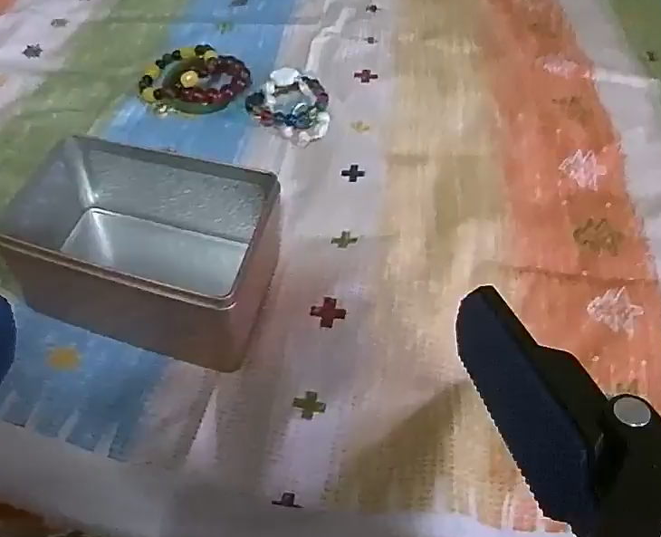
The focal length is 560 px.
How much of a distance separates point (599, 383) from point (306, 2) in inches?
17.54

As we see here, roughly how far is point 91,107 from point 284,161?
0.582 feet

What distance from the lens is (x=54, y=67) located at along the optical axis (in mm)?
451

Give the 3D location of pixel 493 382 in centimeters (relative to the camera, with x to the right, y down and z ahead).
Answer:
(3.2, 2.4, 10.7)

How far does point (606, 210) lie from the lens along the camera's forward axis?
390mm

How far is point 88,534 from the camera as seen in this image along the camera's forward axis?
0.214m

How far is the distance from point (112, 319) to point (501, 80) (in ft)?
1.238

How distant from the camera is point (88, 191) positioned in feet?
1.128

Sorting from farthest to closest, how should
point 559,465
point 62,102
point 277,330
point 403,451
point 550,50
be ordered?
point 550,50 > point 62,102 > point 277,330 > point 403,451 > point 559,465

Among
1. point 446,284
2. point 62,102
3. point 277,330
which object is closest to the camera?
point 277,330

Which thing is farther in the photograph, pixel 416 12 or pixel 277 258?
pixel 416 12

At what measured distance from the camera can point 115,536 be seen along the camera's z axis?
226 mm

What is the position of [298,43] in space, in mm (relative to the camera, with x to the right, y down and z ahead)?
(-27, -203, 477)

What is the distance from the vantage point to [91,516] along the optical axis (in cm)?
23.1

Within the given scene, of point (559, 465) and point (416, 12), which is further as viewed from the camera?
point (416, 12)

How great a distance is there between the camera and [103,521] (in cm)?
23.1

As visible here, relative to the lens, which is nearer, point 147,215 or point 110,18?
point 147,215

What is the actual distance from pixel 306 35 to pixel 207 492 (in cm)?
40.3

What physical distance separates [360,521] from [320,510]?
0.020 m

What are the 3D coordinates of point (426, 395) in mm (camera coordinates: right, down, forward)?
(53, 71, 302)

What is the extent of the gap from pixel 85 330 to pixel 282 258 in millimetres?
128

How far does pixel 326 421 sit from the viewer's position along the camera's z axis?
0.930 feet

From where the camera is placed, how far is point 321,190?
38.3 cm
